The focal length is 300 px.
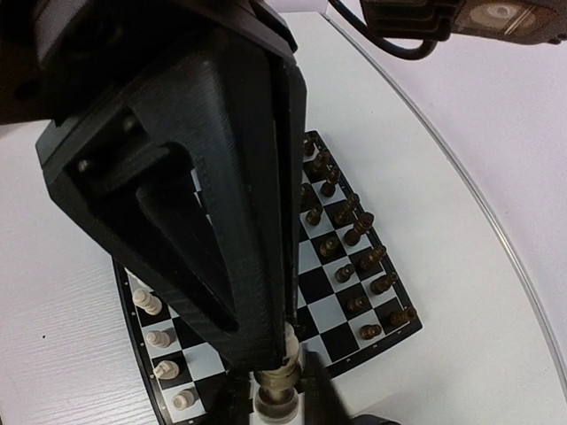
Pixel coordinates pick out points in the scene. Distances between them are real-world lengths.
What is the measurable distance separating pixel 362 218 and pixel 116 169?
0.841 feet

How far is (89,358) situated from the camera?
0.246 meters

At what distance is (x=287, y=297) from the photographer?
0.275ft

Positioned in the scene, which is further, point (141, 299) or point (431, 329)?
point (431, 329)

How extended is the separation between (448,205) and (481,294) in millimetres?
135

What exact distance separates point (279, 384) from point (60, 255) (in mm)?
327

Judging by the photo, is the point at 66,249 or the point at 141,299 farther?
the point at 66,249

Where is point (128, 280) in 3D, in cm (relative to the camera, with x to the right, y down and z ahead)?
(-14.9, 6.8, 27.7)

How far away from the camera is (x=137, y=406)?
233 mm

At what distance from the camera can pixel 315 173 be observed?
361mm

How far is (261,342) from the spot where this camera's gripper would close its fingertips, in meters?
0.029

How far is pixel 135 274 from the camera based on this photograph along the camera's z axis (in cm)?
7.3

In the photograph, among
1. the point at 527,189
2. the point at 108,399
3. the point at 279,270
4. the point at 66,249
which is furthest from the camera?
the point at 527,189

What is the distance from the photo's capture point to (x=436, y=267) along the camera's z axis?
342 mm

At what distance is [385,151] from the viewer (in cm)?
41.9

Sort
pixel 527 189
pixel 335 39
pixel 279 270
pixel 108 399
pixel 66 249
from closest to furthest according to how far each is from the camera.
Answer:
pixel 279 270 → pixel 108 399 → pixel 66 249 → pixel 527 189 → pixel 335 39

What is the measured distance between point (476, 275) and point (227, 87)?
0.420 m

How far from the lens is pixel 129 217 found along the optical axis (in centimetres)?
7.5

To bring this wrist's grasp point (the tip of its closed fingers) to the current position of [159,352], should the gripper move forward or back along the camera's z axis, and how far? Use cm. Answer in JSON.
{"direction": "forward", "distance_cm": 15.6}

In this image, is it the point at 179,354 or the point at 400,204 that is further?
the point at 400,204

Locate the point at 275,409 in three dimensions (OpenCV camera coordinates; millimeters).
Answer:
(-1, 65, 87)

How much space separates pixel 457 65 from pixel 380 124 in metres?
0.172

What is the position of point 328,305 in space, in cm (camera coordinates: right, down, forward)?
(5.1, 9.3, 29.2)

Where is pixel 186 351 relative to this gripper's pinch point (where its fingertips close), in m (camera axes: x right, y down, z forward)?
(-0.083, 0.077, 0.160)

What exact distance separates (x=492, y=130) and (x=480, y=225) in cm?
15.0

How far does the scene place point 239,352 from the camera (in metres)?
0.077

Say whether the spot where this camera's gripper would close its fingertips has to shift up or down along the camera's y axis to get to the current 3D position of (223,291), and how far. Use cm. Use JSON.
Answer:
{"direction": "up", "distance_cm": 3.0}
